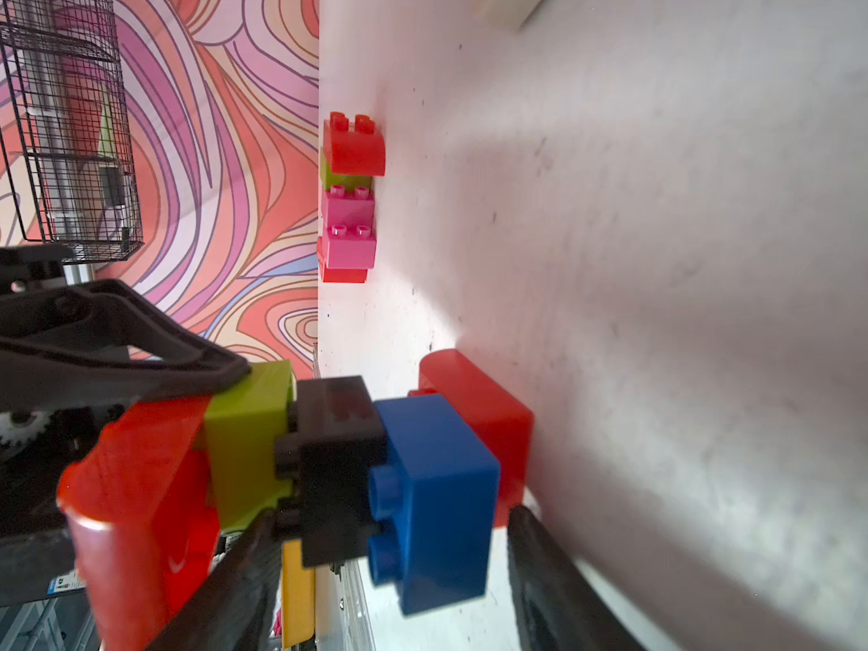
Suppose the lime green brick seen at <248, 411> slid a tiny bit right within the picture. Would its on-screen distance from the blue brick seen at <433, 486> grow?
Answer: no
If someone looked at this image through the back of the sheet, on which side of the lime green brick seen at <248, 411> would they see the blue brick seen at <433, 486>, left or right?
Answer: left
